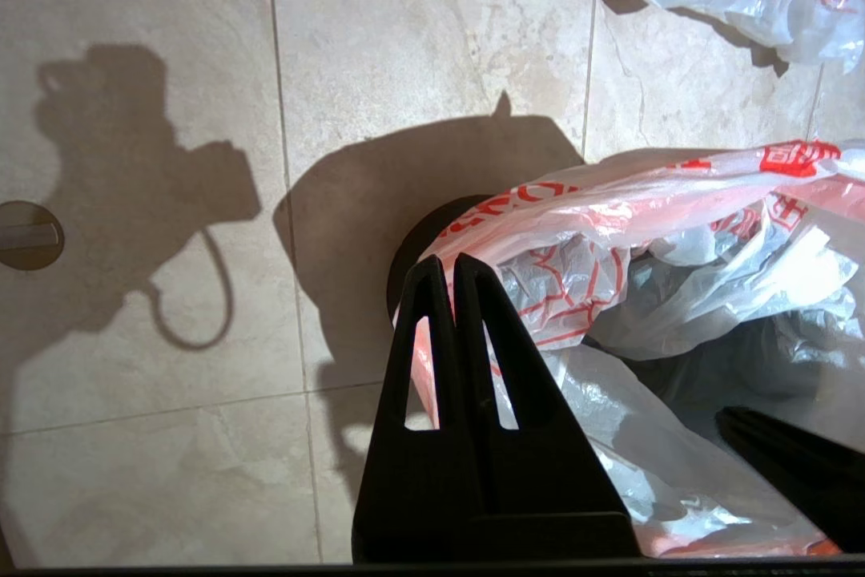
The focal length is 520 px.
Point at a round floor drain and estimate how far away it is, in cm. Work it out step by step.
Pixel: (22, 233)
Opposite edges: (22, 200), (22, 270)
Apparent span = 270 - 200 = 70 px
Real span: about 5.9 cm
Distance from the camera = focal length * real span / apparent span = 520 * 5.9 / 70 = 43.8 cm
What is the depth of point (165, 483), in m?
0.535
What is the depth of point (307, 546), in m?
0.595
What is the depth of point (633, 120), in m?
0.545
